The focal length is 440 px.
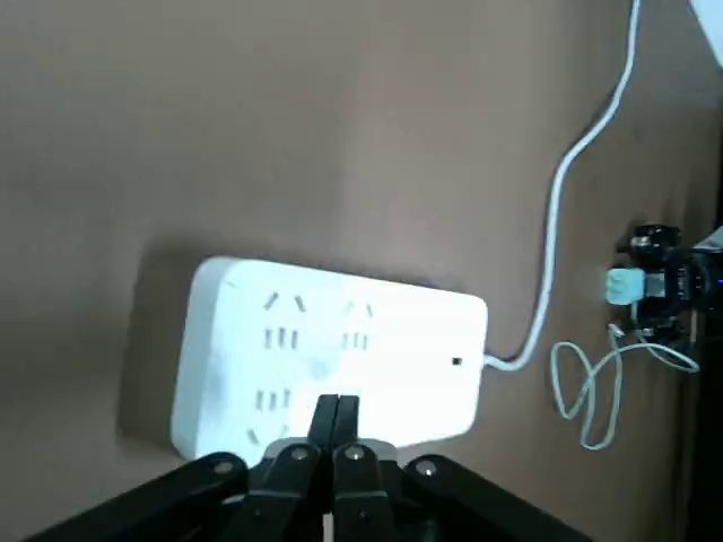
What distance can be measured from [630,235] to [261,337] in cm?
55.1

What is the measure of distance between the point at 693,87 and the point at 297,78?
2.739 ft

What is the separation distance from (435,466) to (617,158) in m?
0.531

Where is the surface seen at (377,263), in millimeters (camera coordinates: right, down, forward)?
(8, -8, 253)

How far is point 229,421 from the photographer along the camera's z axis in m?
0.166

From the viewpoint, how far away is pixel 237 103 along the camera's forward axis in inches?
7.50

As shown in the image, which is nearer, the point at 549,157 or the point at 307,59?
the point at 307,59

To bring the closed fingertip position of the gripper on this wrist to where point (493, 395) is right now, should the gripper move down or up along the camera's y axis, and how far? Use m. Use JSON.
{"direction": "down", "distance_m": 0.044}

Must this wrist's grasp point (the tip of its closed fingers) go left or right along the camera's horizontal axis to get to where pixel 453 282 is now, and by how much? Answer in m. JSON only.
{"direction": "right", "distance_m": 0.071}

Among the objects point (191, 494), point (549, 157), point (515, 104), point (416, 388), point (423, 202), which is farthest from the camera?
point (549, 157)

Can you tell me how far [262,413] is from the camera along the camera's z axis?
0.573 feet

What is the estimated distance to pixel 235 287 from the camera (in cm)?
16.5

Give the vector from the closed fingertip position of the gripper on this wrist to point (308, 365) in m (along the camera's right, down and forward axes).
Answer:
(-0.015, -0.013, 0.032)

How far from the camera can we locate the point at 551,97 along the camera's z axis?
1.285 feet

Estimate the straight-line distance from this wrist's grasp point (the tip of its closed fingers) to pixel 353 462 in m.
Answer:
0.052

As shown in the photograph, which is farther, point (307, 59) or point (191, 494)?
point (307, 59)

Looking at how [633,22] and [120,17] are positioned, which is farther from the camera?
[633,22]

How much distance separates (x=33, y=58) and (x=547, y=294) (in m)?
0.380

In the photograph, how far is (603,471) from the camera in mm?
544

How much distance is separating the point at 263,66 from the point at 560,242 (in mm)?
327

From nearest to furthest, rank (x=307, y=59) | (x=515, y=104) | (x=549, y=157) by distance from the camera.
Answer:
(x=307, y=59) → (x=515, y=104) → (x=549, y=157)

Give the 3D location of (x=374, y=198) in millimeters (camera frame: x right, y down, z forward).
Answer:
(6, -45, 249)

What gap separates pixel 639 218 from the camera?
0.582 m

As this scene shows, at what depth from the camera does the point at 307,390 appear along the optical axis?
18.8 cm

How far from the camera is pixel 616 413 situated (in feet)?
1.838

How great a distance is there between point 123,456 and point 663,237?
0.603 meters

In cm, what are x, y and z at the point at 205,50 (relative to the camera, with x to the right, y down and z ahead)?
(-6.5, -9.4, 17.9)
